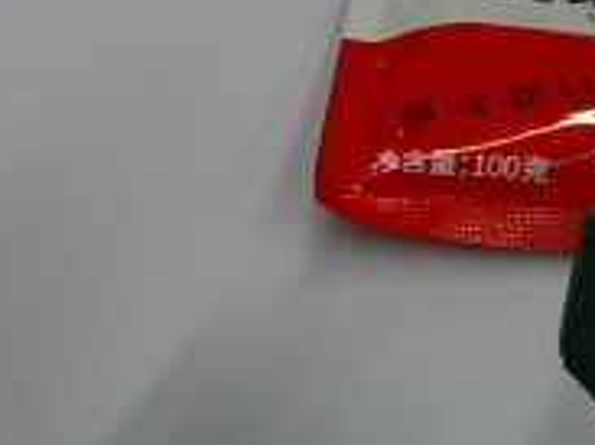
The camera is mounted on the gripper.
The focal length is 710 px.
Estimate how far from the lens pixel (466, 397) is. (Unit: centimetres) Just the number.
15.3
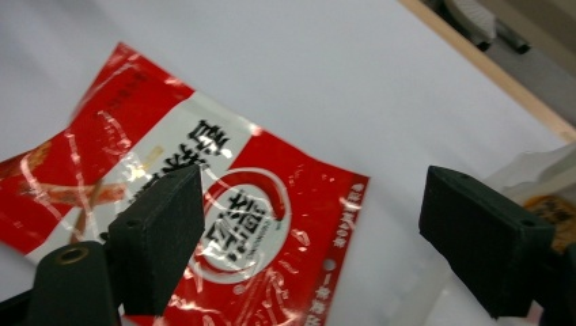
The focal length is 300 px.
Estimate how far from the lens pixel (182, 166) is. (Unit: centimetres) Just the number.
20.5
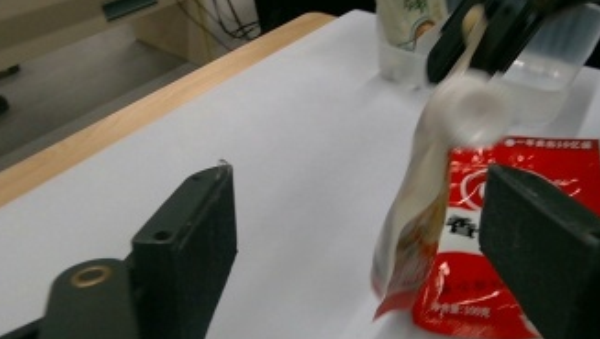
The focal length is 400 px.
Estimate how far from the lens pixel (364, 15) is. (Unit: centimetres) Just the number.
67.1
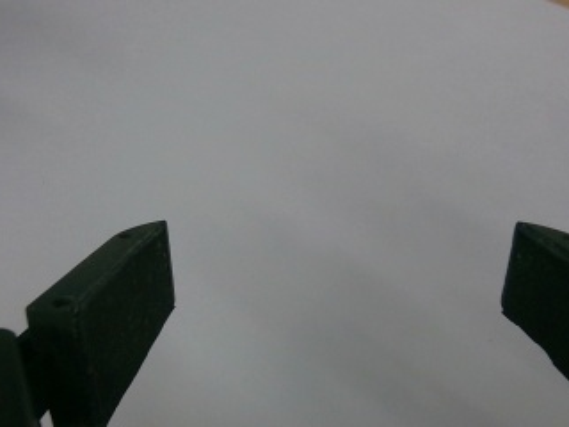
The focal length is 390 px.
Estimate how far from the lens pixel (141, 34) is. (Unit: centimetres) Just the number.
27.1
